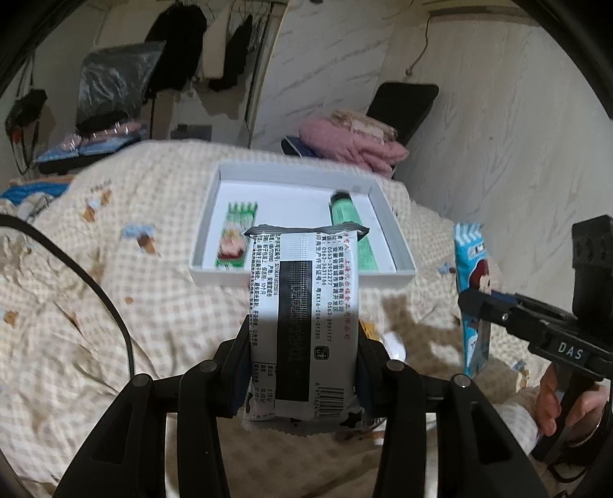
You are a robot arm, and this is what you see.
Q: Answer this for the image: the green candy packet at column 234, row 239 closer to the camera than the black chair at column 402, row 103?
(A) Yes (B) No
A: A
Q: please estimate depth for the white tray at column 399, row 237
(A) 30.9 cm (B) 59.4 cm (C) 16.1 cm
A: A
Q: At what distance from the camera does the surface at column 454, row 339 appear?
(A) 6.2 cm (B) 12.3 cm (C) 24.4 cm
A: C
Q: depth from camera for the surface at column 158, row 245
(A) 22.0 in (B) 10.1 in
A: B
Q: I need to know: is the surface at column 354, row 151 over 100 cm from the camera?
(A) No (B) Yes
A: A
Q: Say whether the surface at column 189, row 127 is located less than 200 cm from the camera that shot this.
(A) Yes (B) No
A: A
